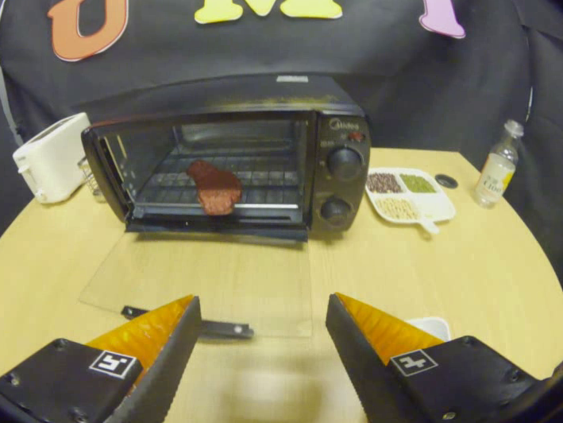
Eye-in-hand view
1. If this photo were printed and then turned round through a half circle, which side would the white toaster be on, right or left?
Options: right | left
right
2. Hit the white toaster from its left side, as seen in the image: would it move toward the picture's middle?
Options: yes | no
yes
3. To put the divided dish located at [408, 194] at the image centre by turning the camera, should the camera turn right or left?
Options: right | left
right
